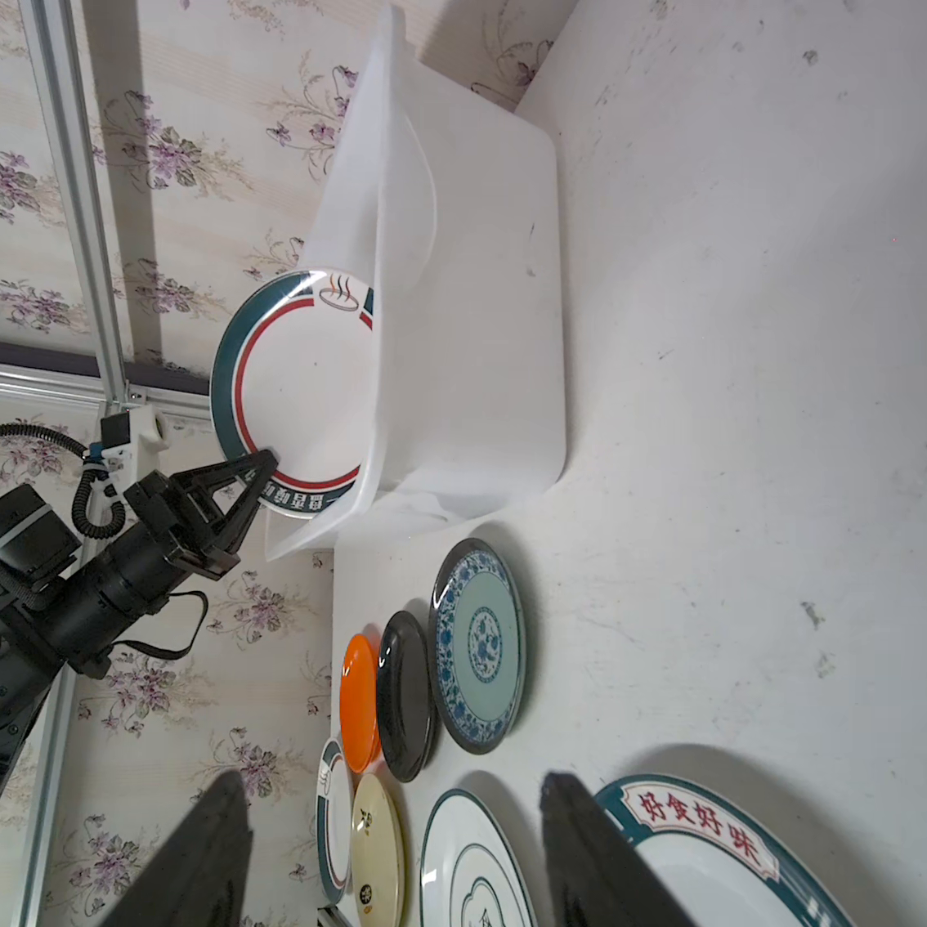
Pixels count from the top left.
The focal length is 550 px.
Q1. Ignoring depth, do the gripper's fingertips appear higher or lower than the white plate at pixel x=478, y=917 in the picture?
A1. Higher

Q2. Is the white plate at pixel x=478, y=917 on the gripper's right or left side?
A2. Right

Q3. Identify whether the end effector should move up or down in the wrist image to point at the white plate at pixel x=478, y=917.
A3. Down

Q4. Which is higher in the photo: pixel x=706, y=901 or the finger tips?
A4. The finger tips

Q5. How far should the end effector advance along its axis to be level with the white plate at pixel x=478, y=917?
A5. 17.3 centimetres

